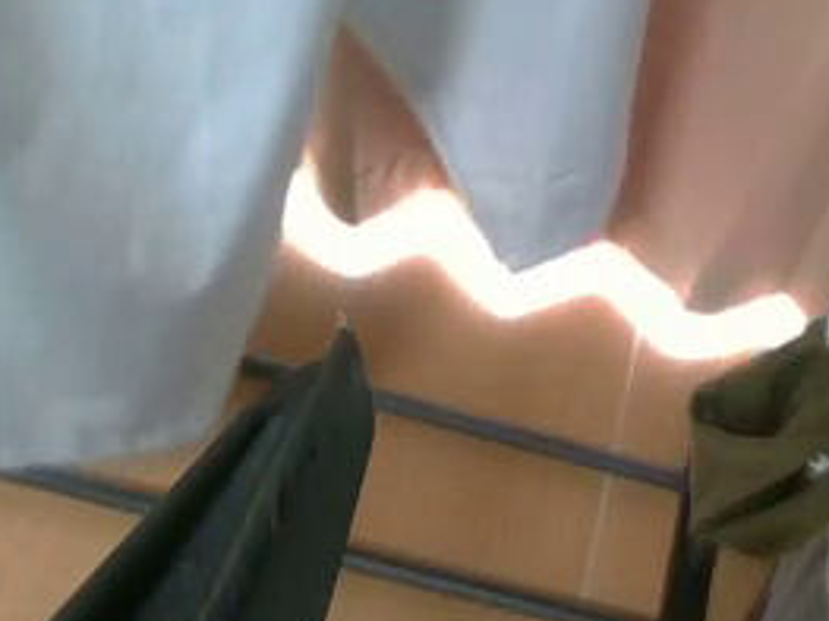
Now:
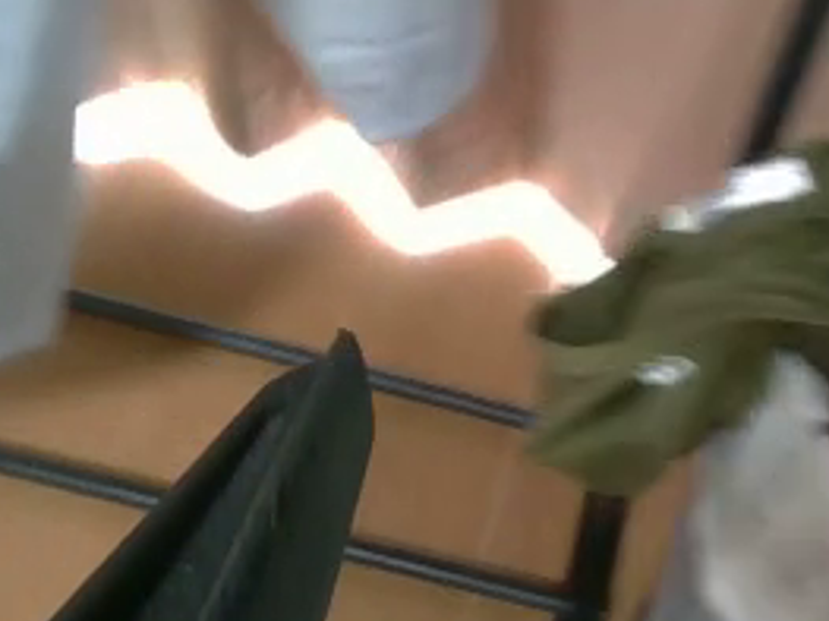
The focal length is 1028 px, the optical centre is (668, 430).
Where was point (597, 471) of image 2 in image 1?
[761, 543]
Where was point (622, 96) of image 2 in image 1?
[707, 167]
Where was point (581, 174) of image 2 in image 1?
[669, 243]
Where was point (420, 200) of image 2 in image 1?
[515, 260]
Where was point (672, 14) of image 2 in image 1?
[760, 97]
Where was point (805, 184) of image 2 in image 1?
out of view
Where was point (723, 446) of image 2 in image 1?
out of view
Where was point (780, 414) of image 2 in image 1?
out of view
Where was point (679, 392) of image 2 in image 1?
out of view
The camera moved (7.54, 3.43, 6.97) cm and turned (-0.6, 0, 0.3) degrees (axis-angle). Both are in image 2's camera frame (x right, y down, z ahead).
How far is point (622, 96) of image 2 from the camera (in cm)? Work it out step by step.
In image 1: (707, 167)
Lens distortion: small
Without the rotation = (707, 167) rotated by (0.6, 0, -0.3) degrees = (706, 155)
Disparity in x = 706 - 622 = 84 px
Pixels from centre = 706 - 668 = 38 px
Depth = (focal length * move right - pixels from centre * move ahead) / disparity = (1028 * 7.54 - 38 * 6.97) / 84 = (7751.12 - 264.86) / 84 = 7486.26 / 84 = 89.1 cm
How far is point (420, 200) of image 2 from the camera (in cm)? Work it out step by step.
In image 1: (515, 260)
Lens distortion: small
Without the rotation = (515, 260) rotated by (0.6, 0, -0.3) degrees = (514, 250)
Disparity in x = 514 - 420 = 94 px
Pixels from centre = 514 - 668 = -154 px
Depth = (focal length * move right - pixels from centre * move ahead) / disparity = (1028 * 7.54 - (-154) * 6.97) / 94 = (7751.12 - (-1073.38)) / 94 = 8824.5 / 94 = 93.9 cm
